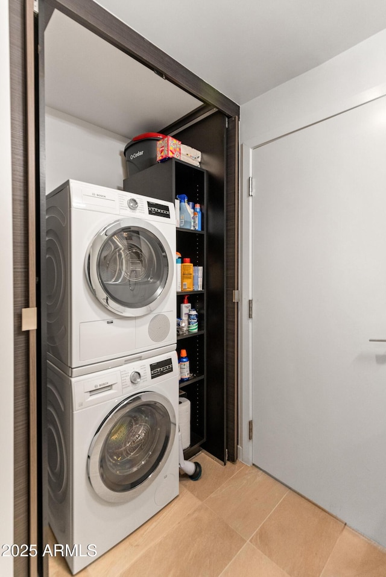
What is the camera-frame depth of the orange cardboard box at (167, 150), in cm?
183.3
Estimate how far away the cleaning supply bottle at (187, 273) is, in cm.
193.6
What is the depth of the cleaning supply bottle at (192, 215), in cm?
197.8
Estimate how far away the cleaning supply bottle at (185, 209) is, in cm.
192.8
